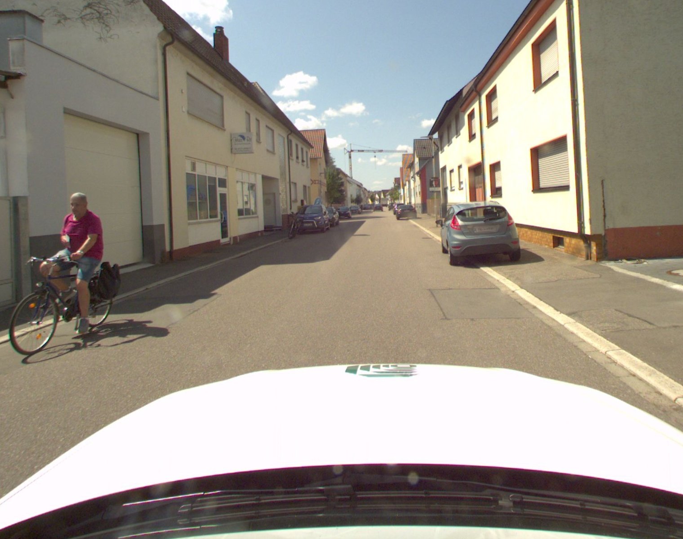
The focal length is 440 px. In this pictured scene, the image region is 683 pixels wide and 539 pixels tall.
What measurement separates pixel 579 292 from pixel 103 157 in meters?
10.9

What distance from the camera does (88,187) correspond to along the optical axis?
10.5 meters

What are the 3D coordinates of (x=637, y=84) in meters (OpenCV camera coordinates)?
(6.24, -3.80, 8.24)

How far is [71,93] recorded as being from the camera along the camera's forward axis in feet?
30.5

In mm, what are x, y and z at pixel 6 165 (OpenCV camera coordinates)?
(-6070, -1907, 8266)

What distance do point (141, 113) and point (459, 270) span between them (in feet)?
30.8

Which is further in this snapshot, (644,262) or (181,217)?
(181,217)

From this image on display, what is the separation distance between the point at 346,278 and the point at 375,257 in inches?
134

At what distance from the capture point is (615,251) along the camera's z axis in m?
8.82

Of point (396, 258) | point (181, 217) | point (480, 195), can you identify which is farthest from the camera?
point (480, 195)

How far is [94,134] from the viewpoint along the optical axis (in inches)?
417

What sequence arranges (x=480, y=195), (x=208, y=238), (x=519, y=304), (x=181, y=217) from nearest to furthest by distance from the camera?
(x=519, y=304), (x=181, y=217), (x=208, y=238), (x=480, y=195)

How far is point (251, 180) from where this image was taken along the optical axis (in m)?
22.1

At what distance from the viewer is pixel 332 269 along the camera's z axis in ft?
33.9

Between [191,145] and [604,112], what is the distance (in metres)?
12.7

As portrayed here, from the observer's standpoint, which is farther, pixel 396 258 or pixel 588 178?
pixel 396 258

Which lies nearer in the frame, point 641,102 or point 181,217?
point 641,102

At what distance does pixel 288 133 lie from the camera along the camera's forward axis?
1200 inches

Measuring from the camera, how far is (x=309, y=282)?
8.75m

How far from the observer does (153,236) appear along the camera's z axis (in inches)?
503

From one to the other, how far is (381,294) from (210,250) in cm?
1107

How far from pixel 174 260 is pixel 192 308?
7.33m

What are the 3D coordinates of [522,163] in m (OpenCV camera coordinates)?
(5.68, -3.26, 12.94)
